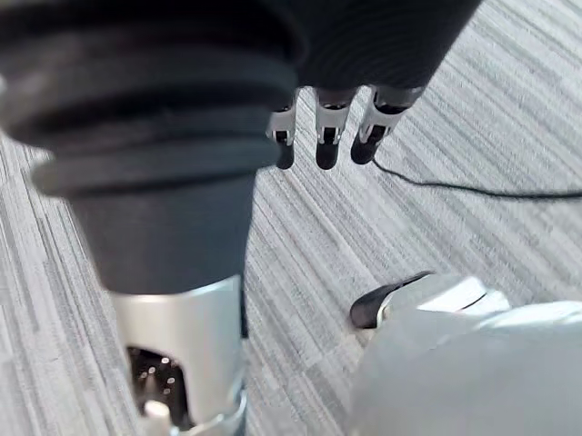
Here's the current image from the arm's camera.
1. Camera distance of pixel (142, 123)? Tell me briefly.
Around 2.4 inches.
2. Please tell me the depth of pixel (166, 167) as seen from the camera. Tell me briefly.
About 2.5 inches from the camera.
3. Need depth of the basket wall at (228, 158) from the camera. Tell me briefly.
The camera can't see the basket wall from here.
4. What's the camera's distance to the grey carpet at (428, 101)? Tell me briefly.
I'd estimate 24.7 inches.
